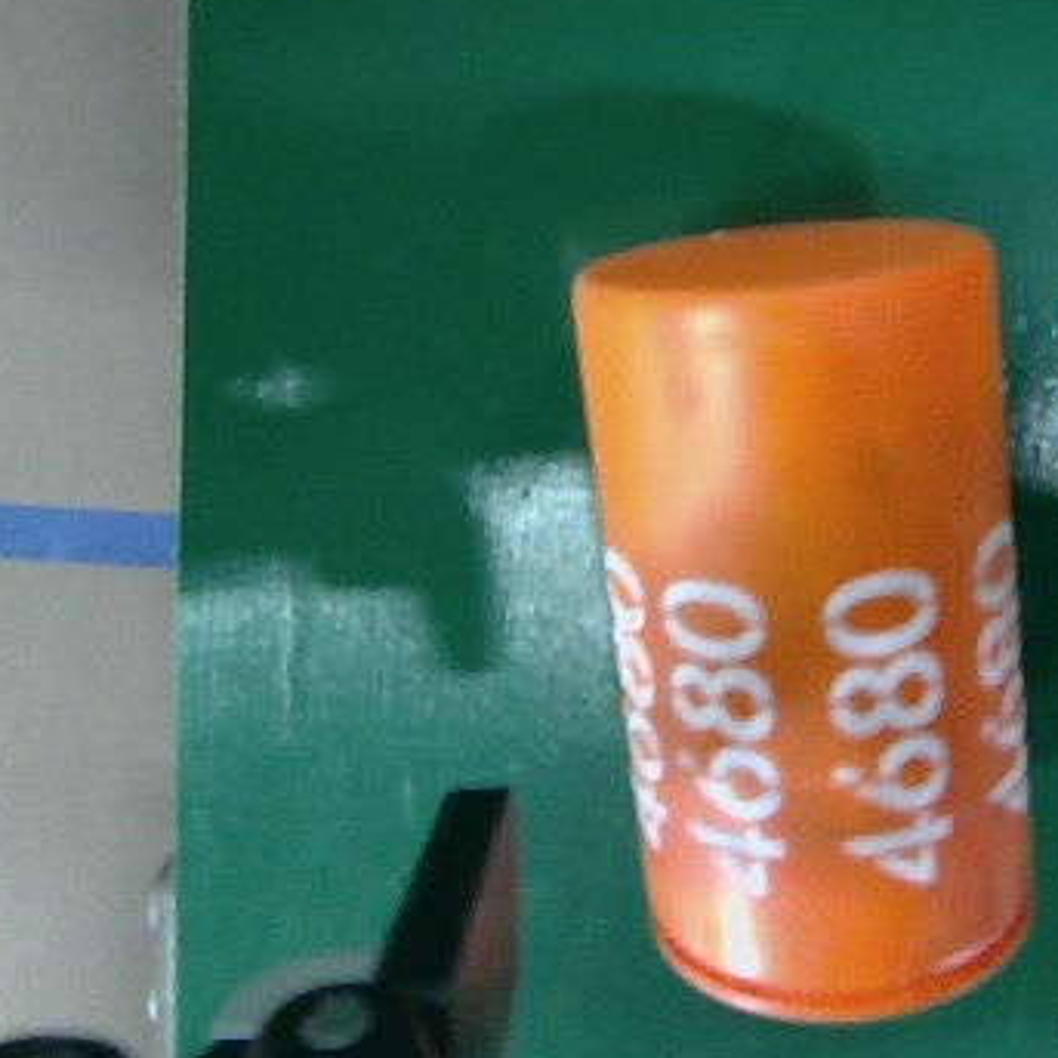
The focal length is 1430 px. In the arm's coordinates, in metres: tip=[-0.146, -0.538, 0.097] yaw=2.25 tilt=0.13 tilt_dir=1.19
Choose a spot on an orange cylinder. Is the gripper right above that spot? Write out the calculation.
Orange cylinder: at (791, 384)
Spot straight below the gripper: (824, 842)
Offset right in the picture ≈ -0.005 m
Offset up in the picture ≈ 0.056 m
Picture right, in the arm's axes = (cos(yaw), sin(yaw)) = (cos(2.25), sin(2.25)) = (-0.628, 0.778)
Picture up, in the arm's axes = (-sin(yaw), cos(yaw)) = (-0.778, -0.628)
Move = offset right × picture right + offset up × picture up = -0.005 × (-0.628, 0.778) + 0.056 × (-0.778, -0.628) = (-0.040, -0.039) m
New position = tip + move = (-0.146, -0.538) + (-0.040, -0.039) = (-0.186, -0.577) m
Length of the move = √((-0.040)² + (-0.039)²) = 0.056 m
Lined up (within 0.02 m)? 0.056 ≥ 0.02, so no
